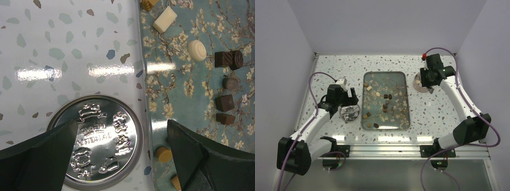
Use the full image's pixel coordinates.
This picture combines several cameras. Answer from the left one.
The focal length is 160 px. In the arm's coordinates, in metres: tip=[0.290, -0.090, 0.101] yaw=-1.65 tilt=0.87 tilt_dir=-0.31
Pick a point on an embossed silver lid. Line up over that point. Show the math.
Embossed silver lid: pixel (100, 147)
Spot straight below the gripper: (108, 113)
Gap right in the picture ≈ -0.012 m
Gap up in the picture ≈ -0.052 m
Picture right, in the arm's axes = (cos(yaw), sin(yaw)) = (cos(-1.65), sin(-1.65)) = (-0.079, -0.997)
Picture up, in the arm's axes = (-sin(yaw), cos(yaw)) = (0.997, -0.079)
Move = gap right × picture right + gap up × picture up = -0.012 × (-0.079, -0.997) + (-0.052) × (0.997, -0.079) = (-0.051, 0.016) m
New position = tip + move = (0.290, -0.090) + (-0.051, 0.016) = (0.239, -0.074) m
Length of the move = √((-0.051)² + 0.016²) = 0.053 m
Lined up already (within 0.02 m)? 0.053 ≥ 0.02, so no
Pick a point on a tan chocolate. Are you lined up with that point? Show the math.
Tan chocolate: pixel (163, 153)
Spot straight below the gripper: (108, 113)
Gap right in the picture ≈ 0.083 m
Gap up in the picture ≈ -0.064 m
Picture right, in the arm's axes = (cos(yaw), sin(yaw)) = (cos(-1.65), sin(-1.65)) = (-0.079, -0.997)
Picture up, in the arm's axes = (-sin(yaw), cos(yaw)) = (0.997, -0.079)
Move = gap right × picture right + gap up × picture up = 0.083 × (-0.079, -0.997) + (-0.064) × (0.997, -0.079) = (-0.070, -0.078) m
New position = tip + move = (0.290, -0.090) + (-0.070, -0.078) = (0.220, -0.168) m
Length of the move = √((-0.070)² + (-0.078)²) = 0.105 m
Lined up (within 0.02 m)? 0.105 ≥ 0.02, so no
